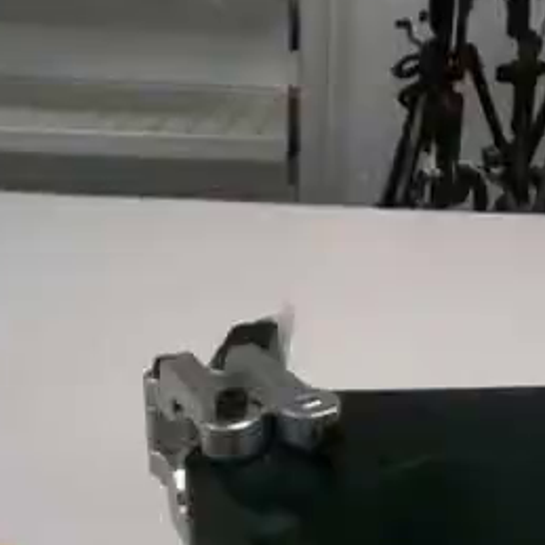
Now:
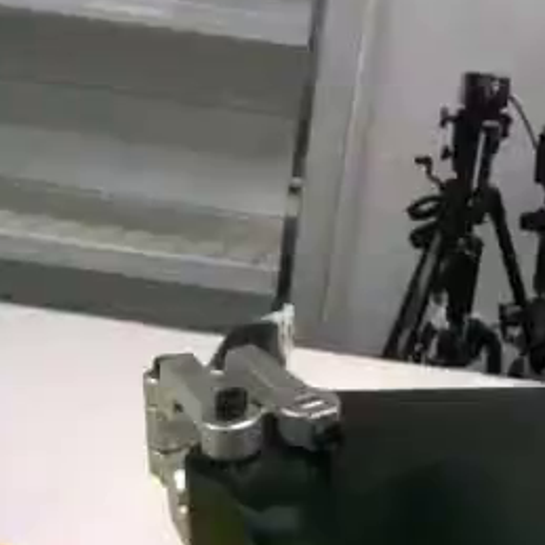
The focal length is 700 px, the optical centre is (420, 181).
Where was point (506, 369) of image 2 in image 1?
[491, 205]
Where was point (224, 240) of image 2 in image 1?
[230, 116]
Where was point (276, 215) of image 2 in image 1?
[279, 87]
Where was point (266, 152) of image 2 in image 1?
[260, 29]
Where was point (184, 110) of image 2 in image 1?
out of view
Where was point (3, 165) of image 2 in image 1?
[6, 64]
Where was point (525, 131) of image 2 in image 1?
out of view
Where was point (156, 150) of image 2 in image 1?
[150, 36]
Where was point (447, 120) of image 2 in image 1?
out of view
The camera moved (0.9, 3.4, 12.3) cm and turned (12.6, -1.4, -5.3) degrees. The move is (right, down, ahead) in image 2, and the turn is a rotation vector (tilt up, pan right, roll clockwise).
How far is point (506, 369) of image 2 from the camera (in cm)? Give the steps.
In image 1: (491, 205)
Lens distortion: small
Without the rotation = (491, 205) rotated by (-12.6, 1.4, 5.3) degrees = (501, 371)
Disparity in x = 501 − 506 = -5 px, too small to triangulate
Depth by eye ≈ 117.1 cm
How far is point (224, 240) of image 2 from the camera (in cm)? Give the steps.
In image 1: (230, 116)
Lens distortion: small
Without the rotation = (230, 116) rotated by (-12.6, 1.4, 5.3) degrees = (248, 254)
Disparity in x = 248 − 224 = 24 px
Pixels from centre = 248 − 420 = -172 px
Depth = (focal length × move right − pixels from centre × move ahead) ÷ disparity = (700 × 0.9 − (-172) × 12.3) ÷ 24 = (630 − (-2115.6)) ÷ 24 = 2745.6 ÷ 24 = 114.4 cm
